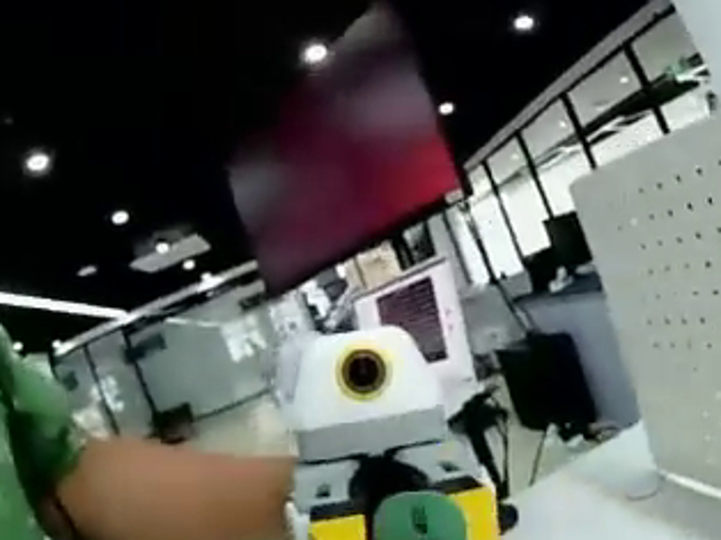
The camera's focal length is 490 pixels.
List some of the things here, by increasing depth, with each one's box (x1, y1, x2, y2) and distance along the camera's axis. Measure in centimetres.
1. red display screen: [230, 5, 459, 292], 75.1 cm
2. computer monitor: [544, 211, 592, 273], 283.2 cm
3. computer monitor: [524, 248, 560, 294], 295.2 cm

